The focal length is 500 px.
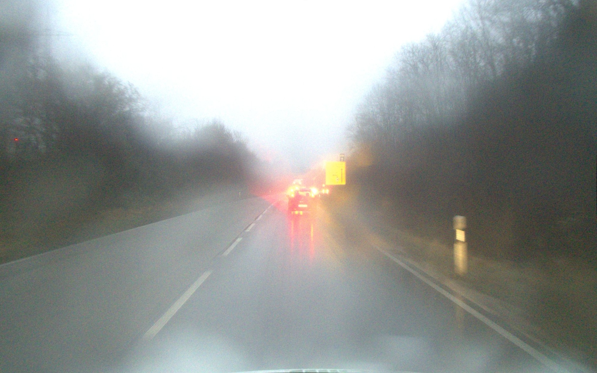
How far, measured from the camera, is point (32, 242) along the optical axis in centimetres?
1331

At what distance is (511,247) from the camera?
57.5 feet

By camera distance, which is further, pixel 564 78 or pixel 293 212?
pixel 293 212

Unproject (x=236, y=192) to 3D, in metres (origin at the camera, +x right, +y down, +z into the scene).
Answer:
(-7.80, 1.01, 58.88)

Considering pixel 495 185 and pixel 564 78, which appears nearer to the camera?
pixel 564 78

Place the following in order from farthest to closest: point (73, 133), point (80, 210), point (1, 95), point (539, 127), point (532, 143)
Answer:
point (73, 133) → point (80, 210) → point (1, 95) → point (532, 143) → point (539, 127)

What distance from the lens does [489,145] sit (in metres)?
19.1

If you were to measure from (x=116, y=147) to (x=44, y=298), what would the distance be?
2555 centimetres

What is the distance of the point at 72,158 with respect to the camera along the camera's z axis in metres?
24.0

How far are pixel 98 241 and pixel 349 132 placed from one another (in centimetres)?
4550

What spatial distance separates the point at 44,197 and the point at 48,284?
47.5 feet

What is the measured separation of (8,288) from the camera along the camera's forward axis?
737 centimetres

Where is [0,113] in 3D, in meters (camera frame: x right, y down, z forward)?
(-11.60, -2.54, 19.23)

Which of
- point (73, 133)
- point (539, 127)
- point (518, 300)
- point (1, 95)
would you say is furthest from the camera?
point (73, 133)

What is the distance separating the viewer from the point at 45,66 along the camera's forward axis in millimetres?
25779

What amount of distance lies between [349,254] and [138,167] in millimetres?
29848

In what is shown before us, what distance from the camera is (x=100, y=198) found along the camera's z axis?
25.7 m

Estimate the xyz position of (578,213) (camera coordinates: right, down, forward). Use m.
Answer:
(6.42, 0.66, 11.70)

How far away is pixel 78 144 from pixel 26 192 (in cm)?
700

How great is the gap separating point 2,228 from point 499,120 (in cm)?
1642

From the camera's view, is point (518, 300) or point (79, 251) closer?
point (518, 300)

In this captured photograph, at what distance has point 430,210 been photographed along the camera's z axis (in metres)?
28.4

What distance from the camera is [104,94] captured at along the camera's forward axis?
28823 millimetres
